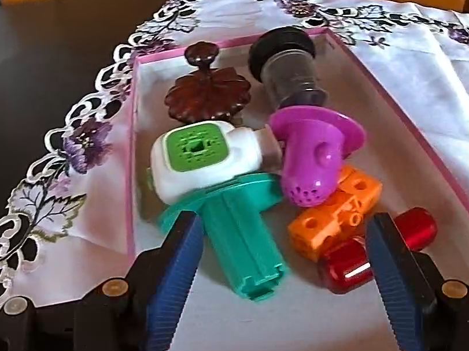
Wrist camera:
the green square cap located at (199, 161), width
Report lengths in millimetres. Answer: 35 mm
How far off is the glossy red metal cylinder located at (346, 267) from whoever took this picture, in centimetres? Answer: 16.5 cm
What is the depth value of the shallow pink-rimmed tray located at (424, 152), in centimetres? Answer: 22.0 cm
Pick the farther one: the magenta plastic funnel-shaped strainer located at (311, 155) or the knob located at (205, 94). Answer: the knob
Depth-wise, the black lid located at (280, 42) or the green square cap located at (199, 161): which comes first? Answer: the green square cap
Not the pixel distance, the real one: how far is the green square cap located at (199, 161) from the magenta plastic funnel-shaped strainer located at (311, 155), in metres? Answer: 0.061 m
